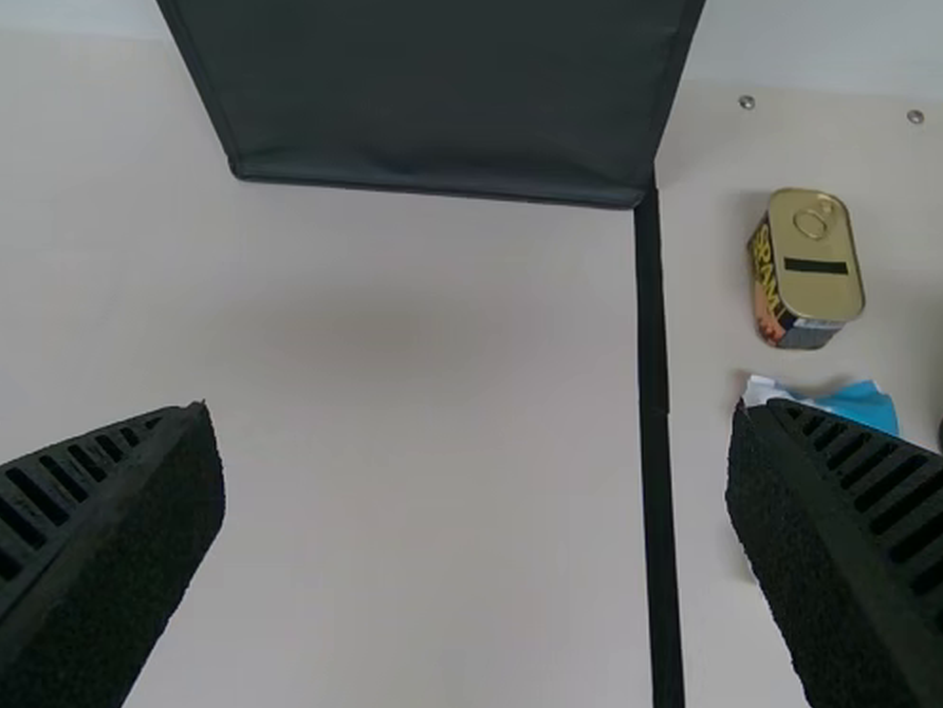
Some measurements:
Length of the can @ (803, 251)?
It comes to about 10.5 centimetres.

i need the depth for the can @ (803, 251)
Around 47.6 centimetres.

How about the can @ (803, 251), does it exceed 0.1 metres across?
no

